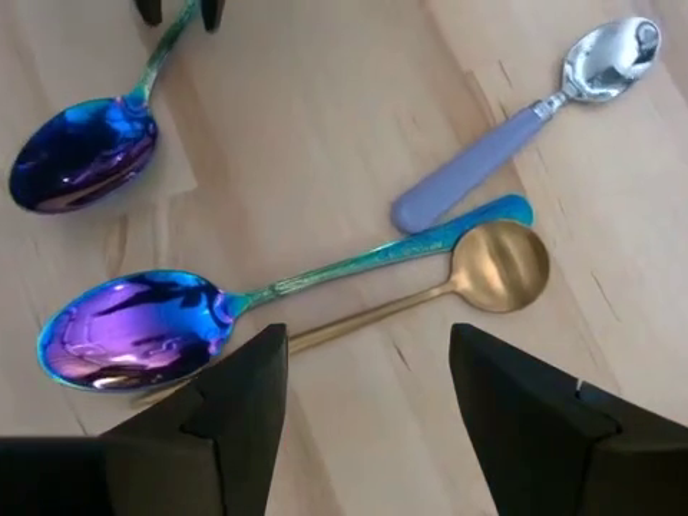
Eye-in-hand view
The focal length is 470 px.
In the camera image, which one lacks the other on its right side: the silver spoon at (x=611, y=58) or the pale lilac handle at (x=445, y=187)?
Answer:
the silver spoon
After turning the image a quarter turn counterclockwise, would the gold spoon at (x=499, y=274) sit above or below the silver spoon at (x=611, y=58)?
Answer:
below
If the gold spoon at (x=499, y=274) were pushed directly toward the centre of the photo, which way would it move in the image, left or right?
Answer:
left
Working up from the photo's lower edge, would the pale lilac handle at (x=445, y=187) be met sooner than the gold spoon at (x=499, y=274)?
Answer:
no
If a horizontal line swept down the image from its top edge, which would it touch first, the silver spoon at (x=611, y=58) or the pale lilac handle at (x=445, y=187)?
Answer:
the silver spoon
